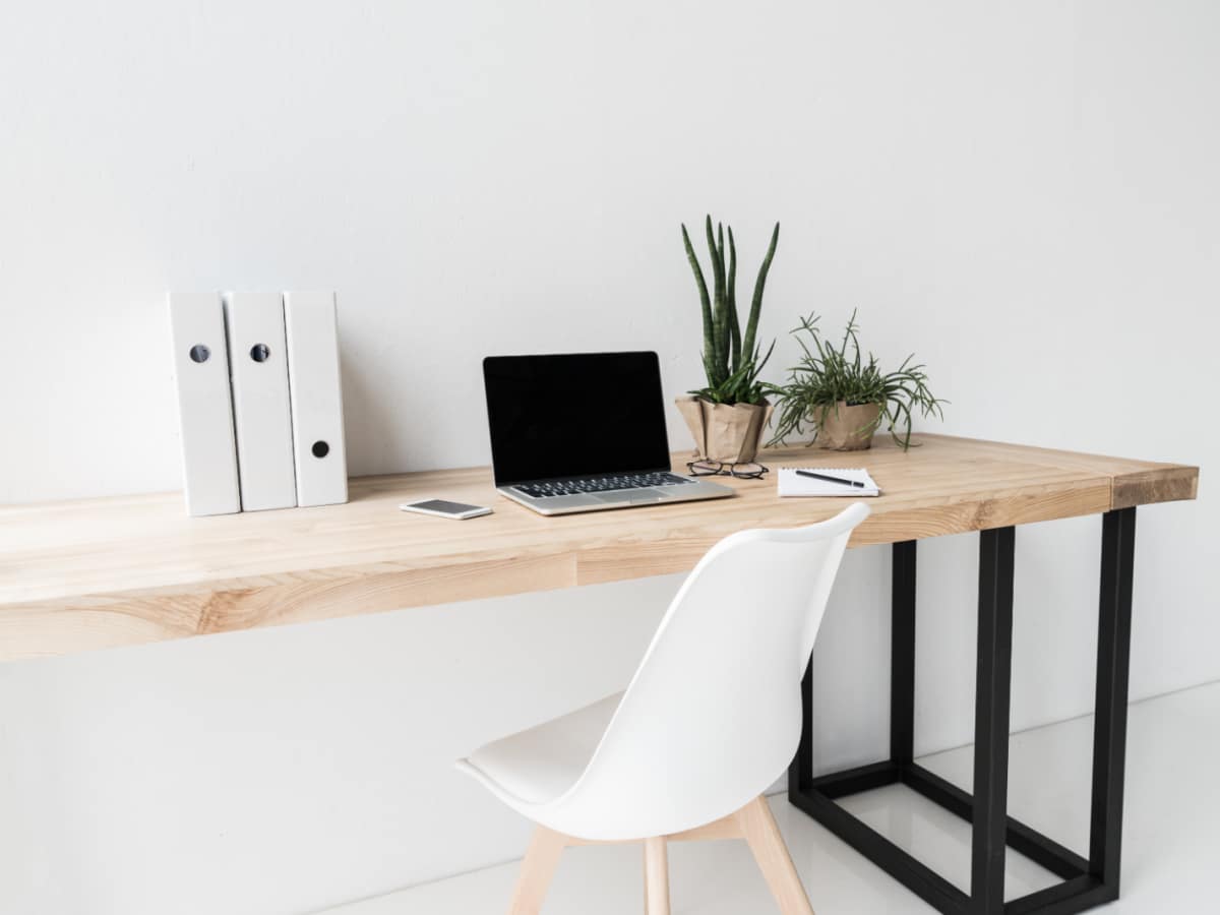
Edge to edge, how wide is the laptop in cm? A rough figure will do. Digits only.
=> 28
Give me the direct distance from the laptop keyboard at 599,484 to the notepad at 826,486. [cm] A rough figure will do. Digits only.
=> 35
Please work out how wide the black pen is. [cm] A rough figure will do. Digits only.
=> 1
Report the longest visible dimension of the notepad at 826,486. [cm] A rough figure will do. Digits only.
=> 15
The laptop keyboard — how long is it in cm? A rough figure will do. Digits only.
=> 27
